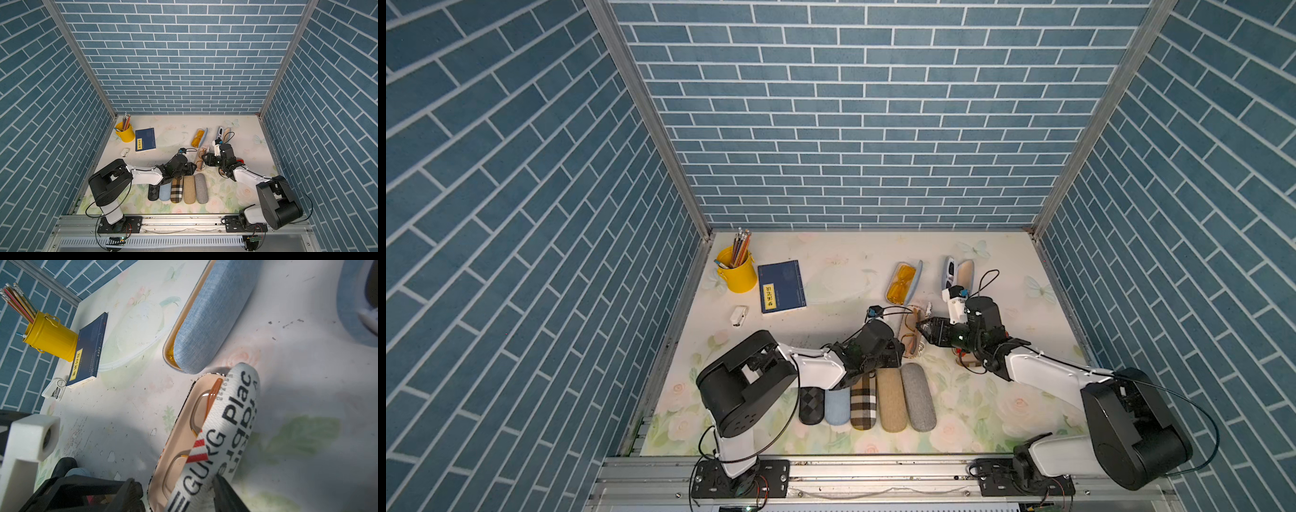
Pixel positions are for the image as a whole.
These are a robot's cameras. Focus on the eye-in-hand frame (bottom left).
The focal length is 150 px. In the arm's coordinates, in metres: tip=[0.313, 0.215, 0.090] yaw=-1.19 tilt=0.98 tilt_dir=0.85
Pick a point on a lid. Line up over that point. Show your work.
Lid: at (231, 408)
Going straight down, the gripper lands at: (174, 483)
Gap right in the picture ≈ 0.040 m
Gap up in the picture ≈ 0.040 m
Picture right, in the arm's axes = (cos(yaw), sin(yaw)) = (cos(-1.19), sin(-1.19)) = (0.372, -0.928)
Picture up, in the arm's axes = (-sin(yaw), cos(yaw)) = (0.928, 0.372)
Move = gap right × picture right + gap up × picture up = 0.040 × (0.372, -0.928) + 0.040 × (0.928, 0.372) = (0.052, -0.022) m
New position = tip + move = (0.313, 0.215) + (0.052, -0.022) = (0.365, 0.193) m
Length of the move = √(0.052² + (-0.022)²) = 0.056 m
Lined up before the move (within 0.02 m)? 0.056 ≥ 0.02, so no
